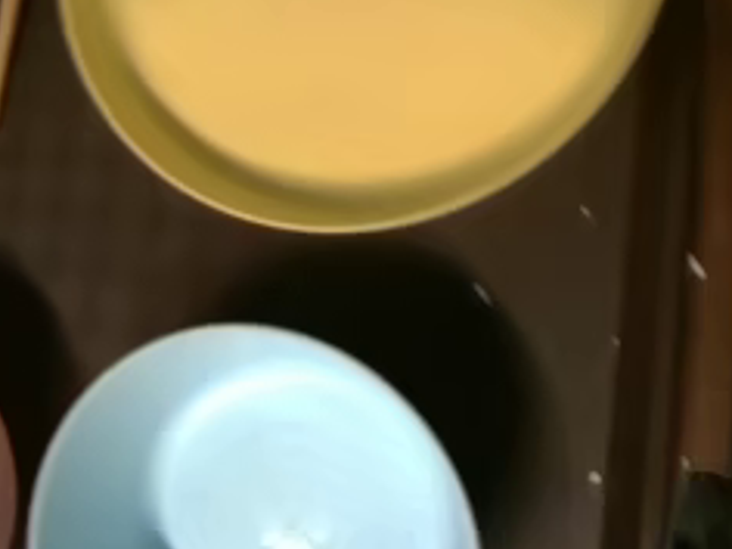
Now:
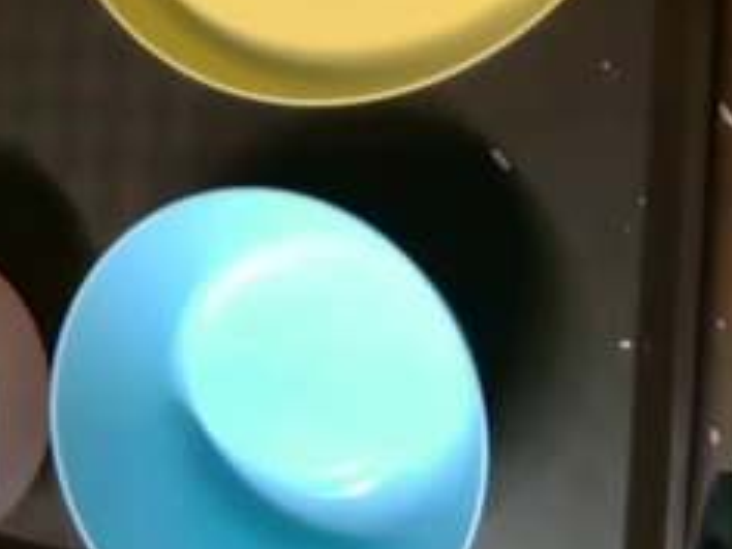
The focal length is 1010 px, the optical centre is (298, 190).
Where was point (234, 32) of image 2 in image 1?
[230, 153]
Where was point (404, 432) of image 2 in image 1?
out of view
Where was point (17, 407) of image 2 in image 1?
out of view
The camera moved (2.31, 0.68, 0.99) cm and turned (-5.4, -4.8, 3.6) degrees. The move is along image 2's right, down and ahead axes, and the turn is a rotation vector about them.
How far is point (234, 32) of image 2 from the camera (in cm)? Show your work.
Same point in image 1: (230, 153)
Lens distortion: small
Without the rotation = (230, 153) rotated by (5.4, 4.8, -3.6) degrees = (309, 59)
Disparity in x = 309 − 234 = 75 px
Pixels from centre = 309 − 298 = 11 px
Depth = (focal length × move right − pixels from centre × move ahead) ÷ disparity = (1010 × 2.31 − 11 × 0.99) ÷ 75 = (2333.1 − 10.89) ÷ 75 = 2322.21 ÷ 75 = 31.0 cm
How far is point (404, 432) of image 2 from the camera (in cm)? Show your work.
Same point in image 1: out of view, so can't triangulate
Depth by eye ≈ 28.2 cm
